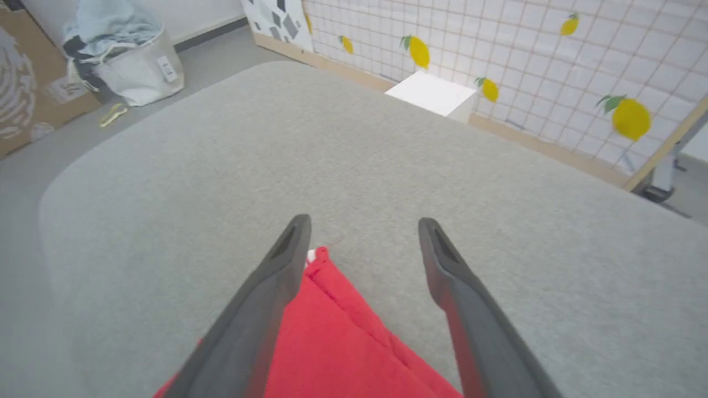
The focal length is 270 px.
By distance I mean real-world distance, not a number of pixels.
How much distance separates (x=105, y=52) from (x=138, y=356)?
1.551 meters

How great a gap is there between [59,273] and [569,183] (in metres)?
0.585

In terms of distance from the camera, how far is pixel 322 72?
53.4 cm

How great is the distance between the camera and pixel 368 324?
0.203 meters

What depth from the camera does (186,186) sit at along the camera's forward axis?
0.346 m

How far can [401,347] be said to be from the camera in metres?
0.197

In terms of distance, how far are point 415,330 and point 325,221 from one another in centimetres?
13.1

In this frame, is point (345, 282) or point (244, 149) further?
point (244, 149)

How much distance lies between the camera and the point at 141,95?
1358mm

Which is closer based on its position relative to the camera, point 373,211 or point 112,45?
point 373,211

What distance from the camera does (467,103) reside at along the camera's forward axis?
83.1cm

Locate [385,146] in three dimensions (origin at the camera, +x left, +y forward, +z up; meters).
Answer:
(-0.041, 0.355, 0.067)

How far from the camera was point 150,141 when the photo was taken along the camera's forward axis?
1.406 feet

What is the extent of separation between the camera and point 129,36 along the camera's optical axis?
124.4cm

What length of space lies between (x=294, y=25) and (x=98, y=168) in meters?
1.142

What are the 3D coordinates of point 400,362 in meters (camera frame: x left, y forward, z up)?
(-0.031, 0.185, -0.112)

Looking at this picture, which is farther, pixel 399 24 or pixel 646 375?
pixel 399 24

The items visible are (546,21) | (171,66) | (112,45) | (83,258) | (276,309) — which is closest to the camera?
(276,309)

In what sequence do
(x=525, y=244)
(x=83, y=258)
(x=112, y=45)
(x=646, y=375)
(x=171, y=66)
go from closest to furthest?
(x=646, y=375) < (x=525, y=244) < (x=83, y=258) < (x=112, y=45) < (x=171, y=66)

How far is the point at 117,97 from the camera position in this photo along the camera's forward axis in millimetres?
1512

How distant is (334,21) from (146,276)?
3.634ft

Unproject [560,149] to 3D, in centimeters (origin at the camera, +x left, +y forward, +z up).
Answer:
(-58.0, 75.9, 13.6)

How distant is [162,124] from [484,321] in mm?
557
